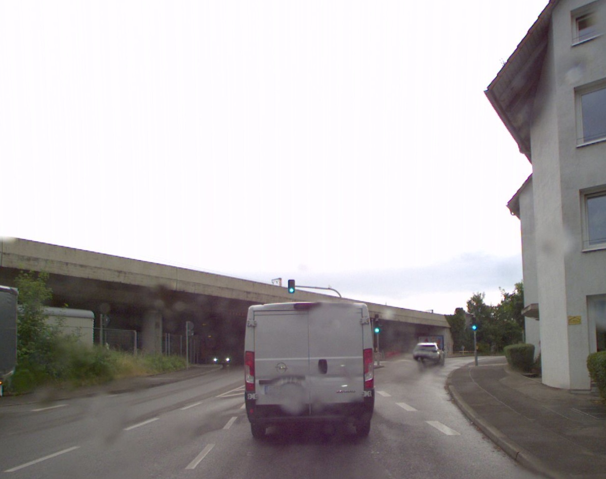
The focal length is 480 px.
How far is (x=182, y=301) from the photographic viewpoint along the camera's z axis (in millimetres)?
38773

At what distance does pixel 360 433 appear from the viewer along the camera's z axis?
23.3ft

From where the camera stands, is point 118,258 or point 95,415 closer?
point 95,415

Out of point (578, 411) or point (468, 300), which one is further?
point (468, 300)

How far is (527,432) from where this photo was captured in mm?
6865

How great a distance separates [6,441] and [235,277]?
106 feet

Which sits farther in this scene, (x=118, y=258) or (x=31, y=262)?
(x=118, y=258)

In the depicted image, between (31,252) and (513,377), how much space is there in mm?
26509

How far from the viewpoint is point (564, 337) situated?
12.3 m

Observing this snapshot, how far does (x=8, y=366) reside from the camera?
1228cm

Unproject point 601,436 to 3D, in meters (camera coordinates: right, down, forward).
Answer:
(4.26, 2.75, 6.32)

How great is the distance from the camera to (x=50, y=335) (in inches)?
705

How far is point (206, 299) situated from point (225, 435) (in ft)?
107

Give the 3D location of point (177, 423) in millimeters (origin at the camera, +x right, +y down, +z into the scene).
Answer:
(-2563, 3685, 9264)

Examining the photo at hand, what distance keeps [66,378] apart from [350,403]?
1500cm

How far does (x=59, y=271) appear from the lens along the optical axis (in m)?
29.5

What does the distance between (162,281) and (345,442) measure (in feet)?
98.1

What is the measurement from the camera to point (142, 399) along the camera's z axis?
563 inches

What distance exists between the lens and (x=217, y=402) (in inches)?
503

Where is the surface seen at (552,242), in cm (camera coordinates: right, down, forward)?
(711, 15, 1371)

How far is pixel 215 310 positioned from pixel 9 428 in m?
32.1

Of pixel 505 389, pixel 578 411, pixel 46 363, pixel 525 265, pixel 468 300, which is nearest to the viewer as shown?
pixel 578 411

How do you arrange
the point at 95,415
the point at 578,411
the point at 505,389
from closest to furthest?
1. the point at 578,411
2. the point at 95,415
3. the point at 505,389
